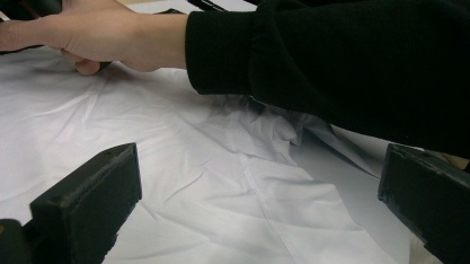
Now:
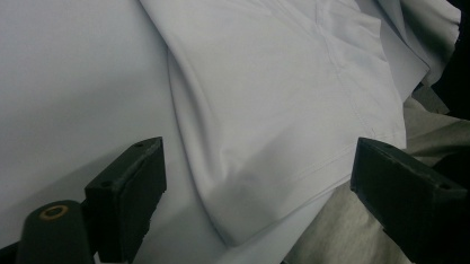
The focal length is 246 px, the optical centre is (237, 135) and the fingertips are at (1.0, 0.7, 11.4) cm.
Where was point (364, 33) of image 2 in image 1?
[322, 207]
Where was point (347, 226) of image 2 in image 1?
out of view
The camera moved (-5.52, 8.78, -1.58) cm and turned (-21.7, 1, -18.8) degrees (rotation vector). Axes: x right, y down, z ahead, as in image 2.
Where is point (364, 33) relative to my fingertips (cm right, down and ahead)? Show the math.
In image 1: (322, 207)
Lens distortion: small
Corrected for the turn = (322, 207) rotated by (21.7, -1, 18.8) degrees = (301, 135)
Parallax in y = 135 - 33 = 102 px
Pixels from centre = 135 - 135 = 0 px
Depth = (focal length * move down - pixels from centre * move ahead) / parallax = (246 * 8.78 - 0 * (-1.58)) / 102 = (2159.88 - 0) / 102 = 2159.88 / 102 = 21.2 cm
Right of the camera = (x - centre x) * depth / focal length = (364 - 237) * 21.2 / 246 = 10.9 cm
Down from the camera = (y - centre y) * depth / focal length = (33 - 135) * 21.2 / 246 = -8.8 cm
Offset = (right, down, depth) - fingertips = (10.9, -8.8, 21.2) - (1.0, 0.7, 11.4) = (9.9, -9.5, 9.8) cm
Between the fingers? no
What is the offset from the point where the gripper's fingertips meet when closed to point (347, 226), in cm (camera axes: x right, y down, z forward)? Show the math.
In image 1: out of view, so can't triangulate
Depth: about 23.8 cm
Right of the camera = (x - centre x) * depth / focal length = (347 - 237) * 23.8 / 246 = 10.6 cm
Down from the camera = (y - centre y) * depth / focal length = (226 - 135) * 23.8 / 246 = 8.8 cm
Offset = (right, down, depth) - fingertips = (10.6, 8.8, 23.8) - (1.0, 0.7, 11.4) = (9.6, 8.1, 12.4) cm
Between the fingers? no
